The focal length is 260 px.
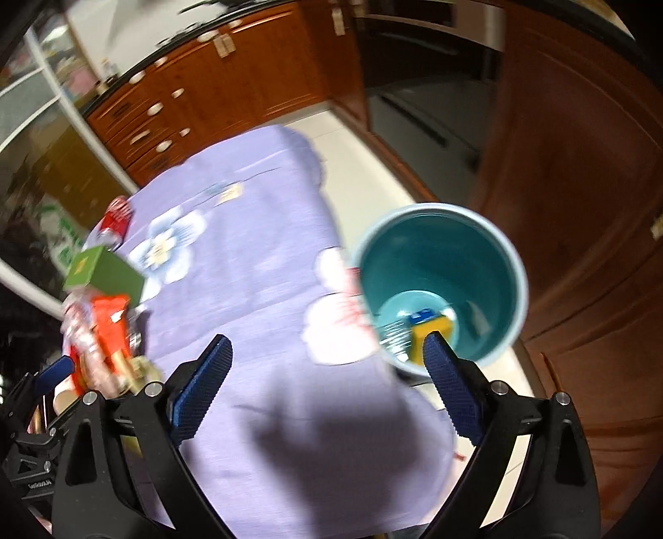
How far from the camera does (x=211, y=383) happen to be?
0.280 ft

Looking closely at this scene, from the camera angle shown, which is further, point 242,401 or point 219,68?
point 219,68

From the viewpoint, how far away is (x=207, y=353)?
0.089 metres

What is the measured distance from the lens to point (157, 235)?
0.341 m

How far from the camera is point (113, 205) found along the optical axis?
1.176ft

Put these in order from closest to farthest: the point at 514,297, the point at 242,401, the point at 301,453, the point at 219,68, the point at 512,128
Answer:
the point at 301,453
the point at 242,401
the point at 514,297
the point at 512,128
the point at 219,68

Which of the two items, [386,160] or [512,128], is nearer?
[512,128]

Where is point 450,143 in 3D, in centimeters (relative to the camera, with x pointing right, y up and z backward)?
(29.7, 30.2, -51.8)

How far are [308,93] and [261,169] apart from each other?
116.5 cm

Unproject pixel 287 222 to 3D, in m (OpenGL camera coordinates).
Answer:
(-0.048, 0.053, -0.293)

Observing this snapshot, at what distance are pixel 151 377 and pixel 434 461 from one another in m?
0.307

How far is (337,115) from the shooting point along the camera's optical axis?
124.2 cm

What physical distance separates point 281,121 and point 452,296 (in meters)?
1.314

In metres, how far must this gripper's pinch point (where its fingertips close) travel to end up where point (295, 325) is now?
0.108

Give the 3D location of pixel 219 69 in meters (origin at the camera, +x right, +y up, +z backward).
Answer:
(-0.530, 0.966, -0.882)

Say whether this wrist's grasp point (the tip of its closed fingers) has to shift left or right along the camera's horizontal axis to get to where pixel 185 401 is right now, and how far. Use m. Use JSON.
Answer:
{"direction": "left", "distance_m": 0.047}

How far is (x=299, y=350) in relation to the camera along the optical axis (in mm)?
218

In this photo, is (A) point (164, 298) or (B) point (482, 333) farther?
(B) point (482, 333)

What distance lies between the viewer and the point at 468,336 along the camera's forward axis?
0.411 m

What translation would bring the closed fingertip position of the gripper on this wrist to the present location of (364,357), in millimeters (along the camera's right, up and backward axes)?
(30, -39, -76)

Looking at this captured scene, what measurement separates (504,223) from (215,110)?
4.478 ft

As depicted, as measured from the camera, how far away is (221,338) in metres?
0.103

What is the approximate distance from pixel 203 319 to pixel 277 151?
0.277m

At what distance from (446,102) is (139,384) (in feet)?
2.402

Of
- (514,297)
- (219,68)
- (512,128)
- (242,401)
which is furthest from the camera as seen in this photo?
(219,68)

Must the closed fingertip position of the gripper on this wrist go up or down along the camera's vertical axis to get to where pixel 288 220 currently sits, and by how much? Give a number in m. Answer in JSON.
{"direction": "up", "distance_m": 0.092}

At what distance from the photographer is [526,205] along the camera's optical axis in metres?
0.365
